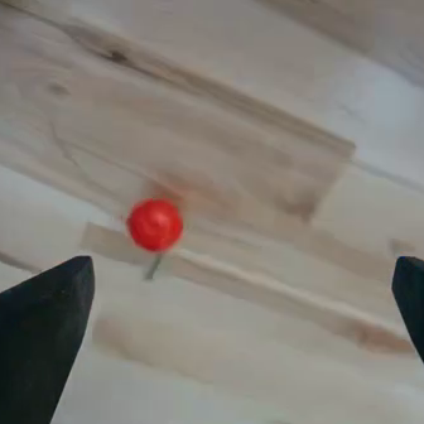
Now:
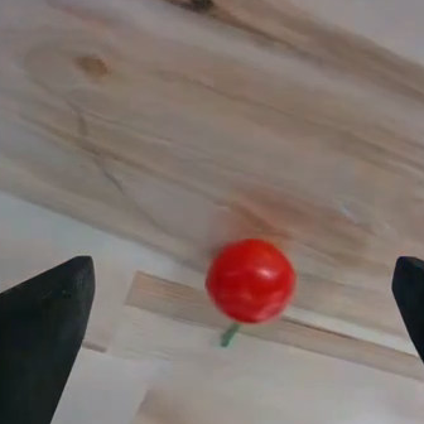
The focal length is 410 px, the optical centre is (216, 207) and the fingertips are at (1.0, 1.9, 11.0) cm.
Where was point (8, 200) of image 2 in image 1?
[7, 171]
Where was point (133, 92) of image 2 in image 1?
[83, 106]
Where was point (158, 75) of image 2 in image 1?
[97, 96]
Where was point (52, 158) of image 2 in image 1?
[35, 145]
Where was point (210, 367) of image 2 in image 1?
[142, 298]
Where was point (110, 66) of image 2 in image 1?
[70, 90]
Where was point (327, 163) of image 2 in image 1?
[202, 152]
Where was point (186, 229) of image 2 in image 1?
[117, 192]
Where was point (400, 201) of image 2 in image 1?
[252, 178]
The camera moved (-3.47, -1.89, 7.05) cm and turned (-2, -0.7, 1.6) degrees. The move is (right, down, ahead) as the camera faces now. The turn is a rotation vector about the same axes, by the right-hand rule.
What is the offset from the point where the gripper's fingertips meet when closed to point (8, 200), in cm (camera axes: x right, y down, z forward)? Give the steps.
In image 1: (7, 171)
Lens distortion: small
With the camera's turn undone = (7, 171) rotated by (2, 0.7, -1.6) degrees = (11, 163)
Disparity in y = 163 − 200 = -37 px
Pixels from centre = 163 − 207 = -44 px
Depth = (focal length × move down − pixels from centre × move ahead) ÷ disparity = (410 × (-1.89) − (-44) × 7.05) ÷ (-37) = (-774.9 − (-310.2)) ÷ (-37) = -464.7 ÷ (-37) = 12.6 cm
Right of the camera = (x − centre x) × depth ÷ focal length = (8 − 216) × 12.6 ÷ 410 = -6.4 cm
Down from the camera = (y − centre y) × depth ÷ focal length = (200 − 207) × 12.6 ÷ 410 = -0.2 cm
Offset = (right, down, depth) − fingertips = (-6.4, -0.2, 12.6) − (1.0, 1.9, 11.0) = (-7.4, -2.1, 1.6) cm
Between the fingers? no
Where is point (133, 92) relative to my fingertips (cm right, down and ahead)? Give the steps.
In image 1: (83, 106)
Lens distortion: small
With the camera's turn undone = (83, 106) rotated by (2, 0.7, -1.6) degrees = (84, 95)
Disparity in x = 84 − 133 = -49 px
Pixels from centre = 84 − 216 = -132 px
Depth = (focal length × move right − pixels from centre × move ahead) ÷ disparity = (410 × (-3.47) − (-132) × 7.05) ÷ (-49) = (-1422.7 − (-930.6)) ÷ (-49) = -492.1 ÷ (-49) = 10.0 cm
Right of the camera = (x − centre x) × depth ÷ focal length = (133 − 216) × 10.0 ÷ 410 = -2.0 cm
Down from the camera = (y − centre y) × depth ÷ focal length = (92 − 207) × 10.0 ÷ 410 = -2.8 cm
Offset = (right, down, depth) − fingertips = (-2.0, -2.8, 10.0) − (1.0, 1.9, 11.0) = (-3.0, -4.7, -1.0) cm
Between the fingers? no
